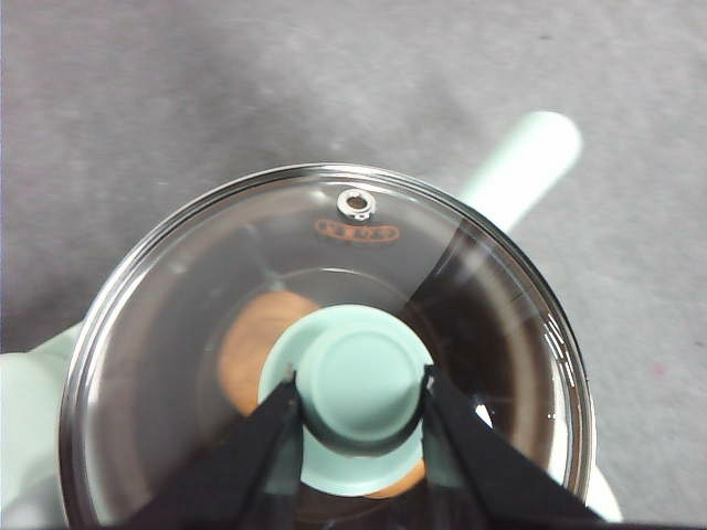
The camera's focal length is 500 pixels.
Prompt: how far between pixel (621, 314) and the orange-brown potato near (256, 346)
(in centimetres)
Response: Looks like 26.8 cm.

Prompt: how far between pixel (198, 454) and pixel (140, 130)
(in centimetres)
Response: Looks like 24.3 cm.

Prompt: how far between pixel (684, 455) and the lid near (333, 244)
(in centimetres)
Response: Looks like 29.0 cm.

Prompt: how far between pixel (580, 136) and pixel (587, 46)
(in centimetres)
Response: Looks like 7.9 cm.

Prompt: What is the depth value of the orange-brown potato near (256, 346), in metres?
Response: Close to 0.181 m.

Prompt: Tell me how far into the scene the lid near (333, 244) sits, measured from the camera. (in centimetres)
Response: The lid near (333, 244) sits about 18.3 cm away.

